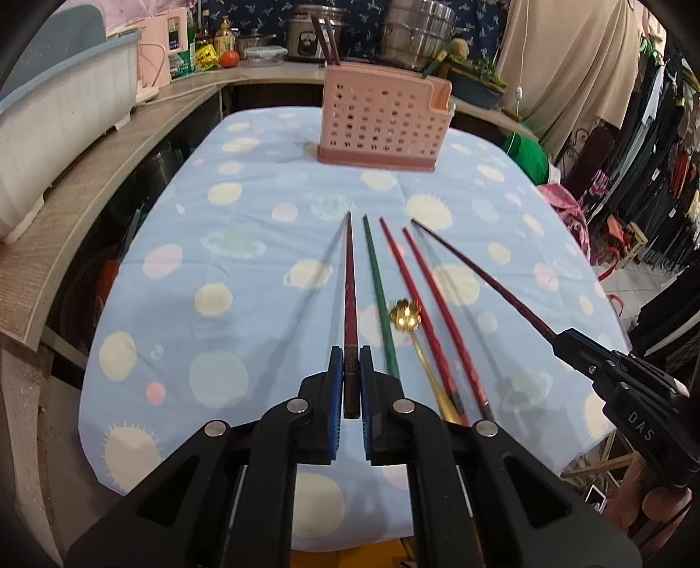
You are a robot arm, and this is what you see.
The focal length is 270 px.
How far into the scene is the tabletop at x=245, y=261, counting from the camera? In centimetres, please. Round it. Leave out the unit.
24
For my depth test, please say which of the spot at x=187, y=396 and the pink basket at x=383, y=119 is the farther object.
pink basket at x=383, y=119
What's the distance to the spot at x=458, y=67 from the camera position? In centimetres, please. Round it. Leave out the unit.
67
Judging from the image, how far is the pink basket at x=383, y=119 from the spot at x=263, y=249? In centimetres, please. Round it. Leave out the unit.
23
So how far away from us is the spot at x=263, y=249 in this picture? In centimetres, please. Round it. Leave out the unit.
25
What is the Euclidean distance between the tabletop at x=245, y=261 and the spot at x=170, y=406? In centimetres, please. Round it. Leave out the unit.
15
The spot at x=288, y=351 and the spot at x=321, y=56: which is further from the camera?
spot at x=321, y=56
